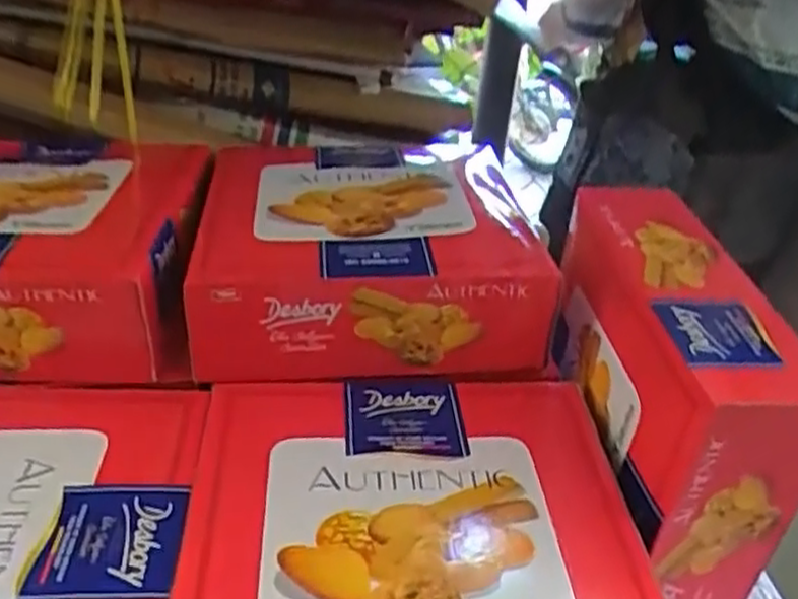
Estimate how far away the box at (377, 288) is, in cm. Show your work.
Endpoints: (184, 286), (561, 276)
Physical span ≈ 32.5 cm
Span in pixels = √((561 − 184)² + (286 − 276)²) = 377 px
Focal length ≈ 760 px
Distance = focal length × physical span ÷ span in pixels = 760 × 32.5 ÷ 377 = 65.5 cm
